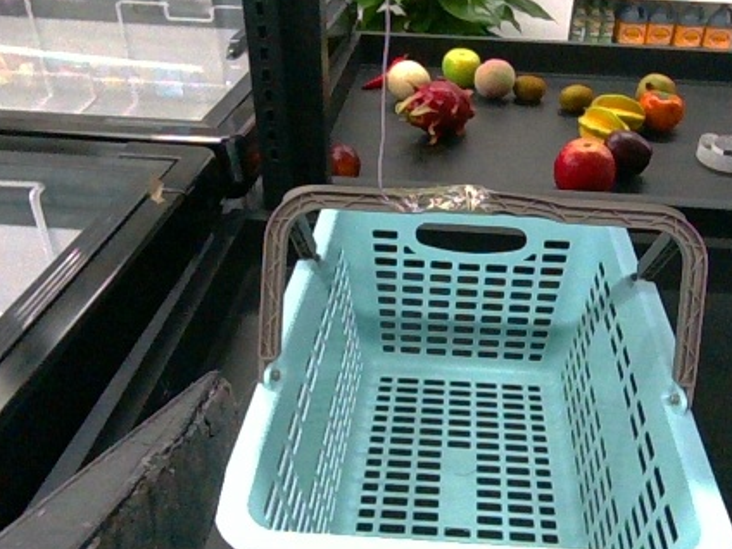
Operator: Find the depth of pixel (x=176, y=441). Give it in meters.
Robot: 0.086 m
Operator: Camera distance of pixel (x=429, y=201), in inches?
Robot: 17.4 in
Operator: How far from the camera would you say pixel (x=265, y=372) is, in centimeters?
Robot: 46.4 cm
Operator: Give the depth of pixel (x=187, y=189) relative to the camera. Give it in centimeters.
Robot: 81.4 cm
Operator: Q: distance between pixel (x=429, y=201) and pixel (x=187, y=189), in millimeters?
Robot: 448 mm
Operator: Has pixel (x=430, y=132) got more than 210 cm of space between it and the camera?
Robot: No
